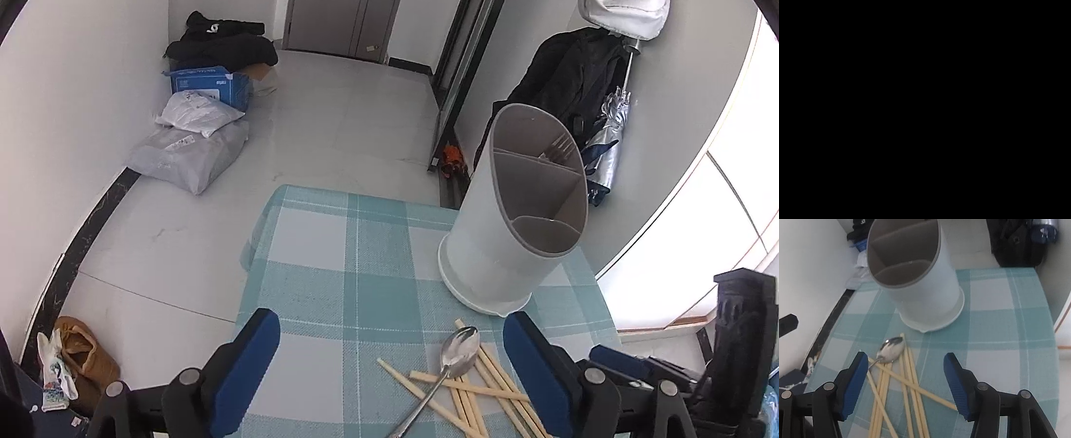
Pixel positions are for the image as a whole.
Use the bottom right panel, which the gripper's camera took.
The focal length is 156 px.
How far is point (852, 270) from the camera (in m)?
1.266
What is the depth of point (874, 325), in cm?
30.5
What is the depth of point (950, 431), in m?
0.141
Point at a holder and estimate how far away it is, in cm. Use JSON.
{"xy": [915, 271], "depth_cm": 17.6}
